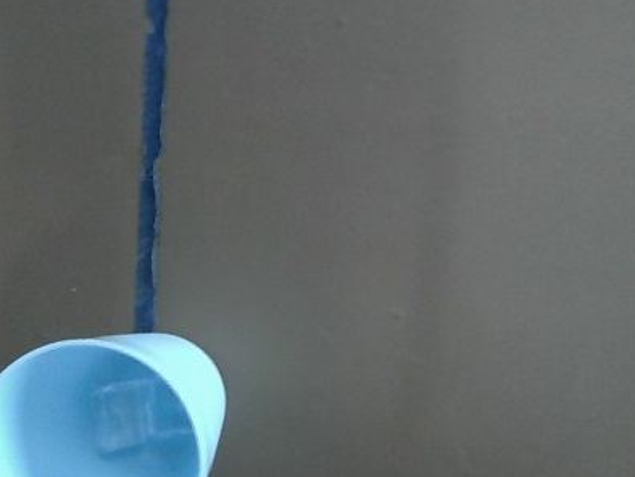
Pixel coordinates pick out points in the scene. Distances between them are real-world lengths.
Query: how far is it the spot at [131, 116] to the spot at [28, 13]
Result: The distance is about 6.5 centimetres.
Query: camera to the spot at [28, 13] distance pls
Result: The spot at [28, 13] sits about 32.4 centimetres away.
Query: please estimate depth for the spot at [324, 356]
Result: That's 31.5 centimetres.
